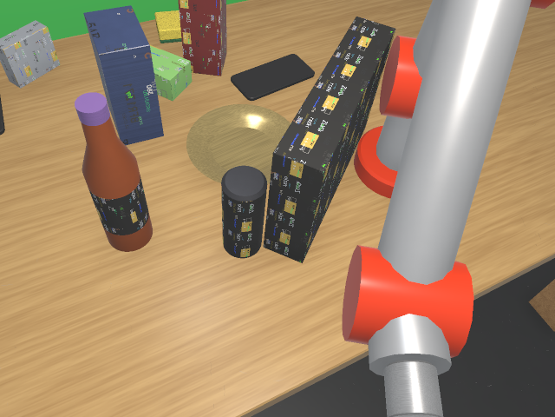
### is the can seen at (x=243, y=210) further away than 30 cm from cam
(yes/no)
Yes.

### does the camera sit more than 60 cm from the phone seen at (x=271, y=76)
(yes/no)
Yes.

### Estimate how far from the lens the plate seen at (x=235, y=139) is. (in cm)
76.7

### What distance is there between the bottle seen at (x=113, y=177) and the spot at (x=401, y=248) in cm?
31.2

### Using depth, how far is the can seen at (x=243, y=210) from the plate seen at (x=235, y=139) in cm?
24.4

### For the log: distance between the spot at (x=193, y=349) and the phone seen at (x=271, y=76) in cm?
50.6

